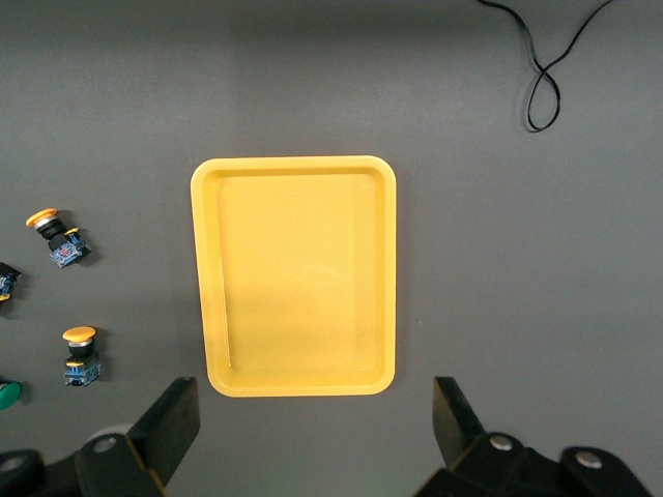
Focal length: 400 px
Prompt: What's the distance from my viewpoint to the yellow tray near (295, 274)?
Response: Depth: 56.8 cm.

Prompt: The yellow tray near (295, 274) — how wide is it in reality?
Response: Probably around 26.7 cm.

